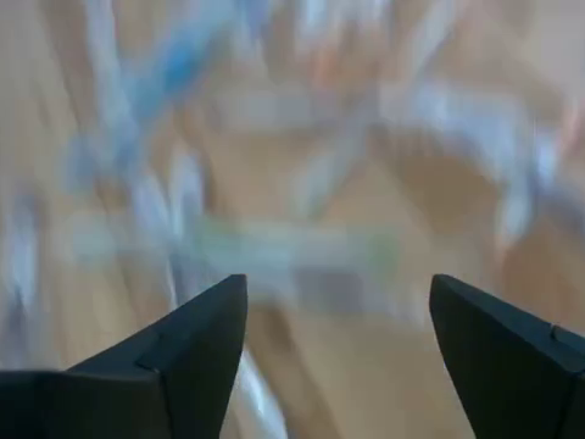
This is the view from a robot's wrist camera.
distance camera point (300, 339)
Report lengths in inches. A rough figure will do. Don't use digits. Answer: eight inches
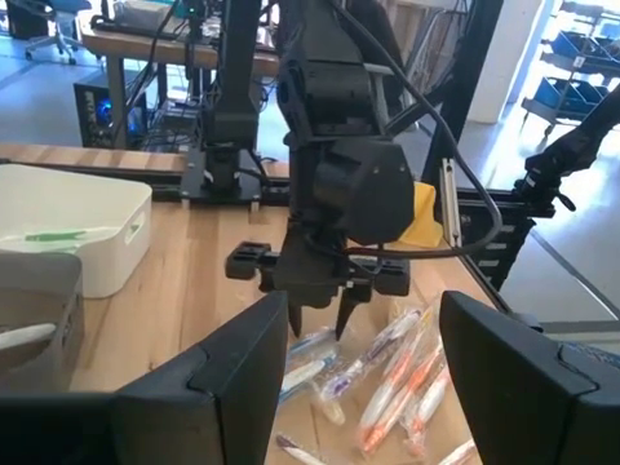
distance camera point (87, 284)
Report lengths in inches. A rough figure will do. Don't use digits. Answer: eighteen inches
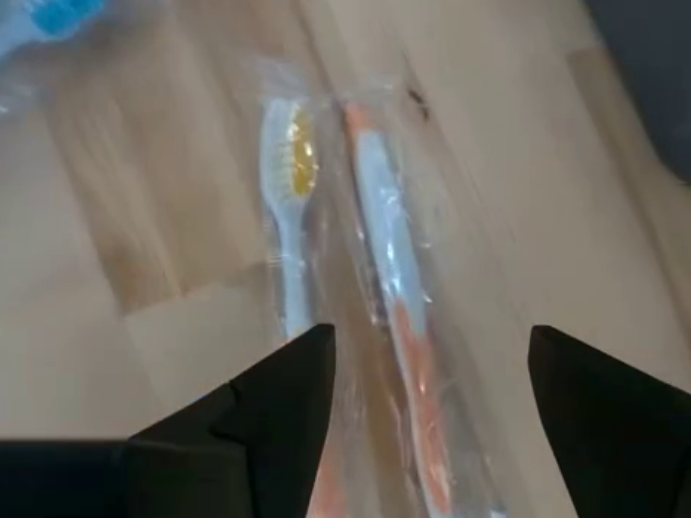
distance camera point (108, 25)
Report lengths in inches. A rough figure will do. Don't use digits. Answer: six inches
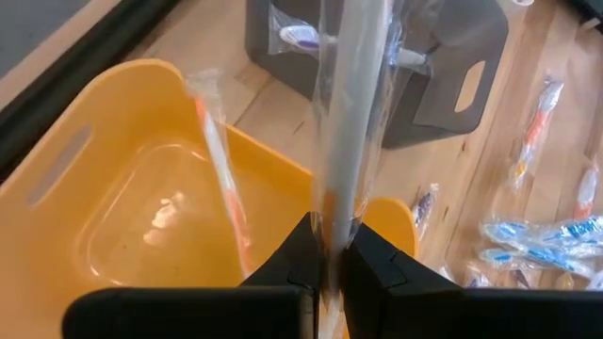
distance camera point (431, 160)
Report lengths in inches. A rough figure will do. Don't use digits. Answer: twelve inches
